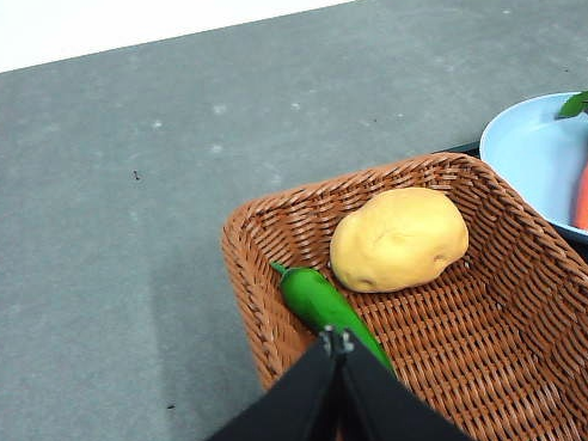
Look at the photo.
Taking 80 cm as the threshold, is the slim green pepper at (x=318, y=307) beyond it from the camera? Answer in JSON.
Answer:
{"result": false}
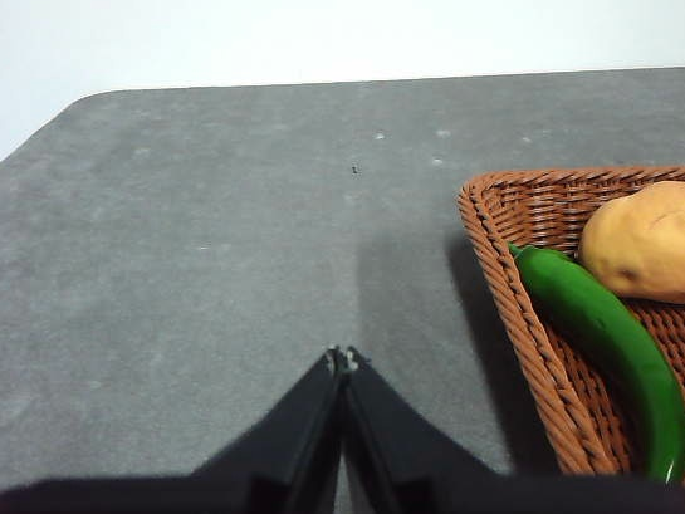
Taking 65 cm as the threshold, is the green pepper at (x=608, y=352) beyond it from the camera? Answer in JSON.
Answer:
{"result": false}
